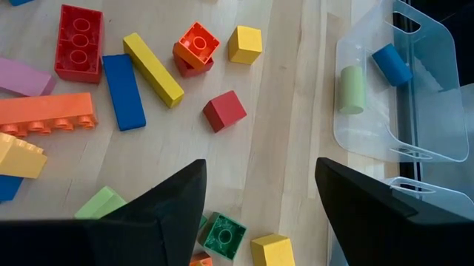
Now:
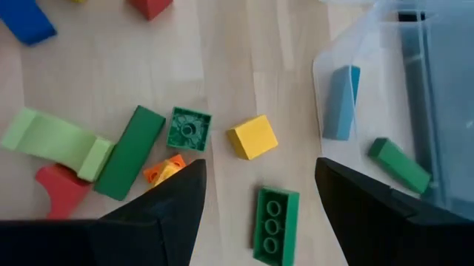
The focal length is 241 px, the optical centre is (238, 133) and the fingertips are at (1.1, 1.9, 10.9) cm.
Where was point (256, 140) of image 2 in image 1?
[278, 261]
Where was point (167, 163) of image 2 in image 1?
[200, 263]
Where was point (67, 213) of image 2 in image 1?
out of view
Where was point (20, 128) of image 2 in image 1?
[96, 204]
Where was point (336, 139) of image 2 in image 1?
out of view
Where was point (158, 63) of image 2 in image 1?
[212, 168]
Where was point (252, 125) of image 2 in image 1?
[277, 246]
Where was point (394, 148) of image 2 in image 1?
out of view
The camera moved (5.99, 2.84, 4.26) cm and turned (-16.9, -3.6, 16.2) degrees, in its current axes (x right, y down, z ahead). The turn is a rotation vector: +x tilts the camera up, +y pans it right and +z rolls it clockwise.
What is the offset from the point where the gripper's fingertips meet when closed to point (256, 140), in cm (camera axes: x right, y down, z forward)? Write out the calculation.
Match in image 1: (278, 261)
Lens distortion: small
With the camera's turn undone = (278, 261) rotated by (16.9, 3.6, -16.2) degrees = (311, 166)
Shift in x = 311 - 256 = 55 px
Pixels from centre = 311 - 238 = 73 px
Depth = (focal length * move right - pixels from centre * move ahead) / shift = (241 * 5.99 - 73 * 4.26) / 55 = (1443.59 - 310.98) / 55 = 1132.61 / 55 = 20.6 cm
Right of the camera = (x - centre x) * depth / focal length = (256 - 238) * 20.6 / 241 = 1.5 cm
Down from the camera = (y - centre y) * depth / focal length = (140 - 133) * 20.6 / 241 = 0.6 cm
Offset = (right, down, depth) - fingertips = (1.5, 0.6, 20.6) - (1.1, 1.9, 10.9) = (0.4, -1.3, 9.7) cm
If I closed now, would that point be between the fingertips? no
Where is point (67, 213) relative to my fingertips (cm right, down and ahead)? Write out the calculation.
Match in image 1: out of view, so can't triangulate
Estimated depth ≈ 16.6 cm
Right of the camera ≈ -11.9 cm
Down from the camera ≈ 5.6 cm
Offset = (right, down, depth) - fingertips = (-11.9, 5.6, 16.6) - (1.1, 1.9, 10.9) = (-13.0, 3.7, 5.7) cm
If I closed now, would that point be between the fingertips? no
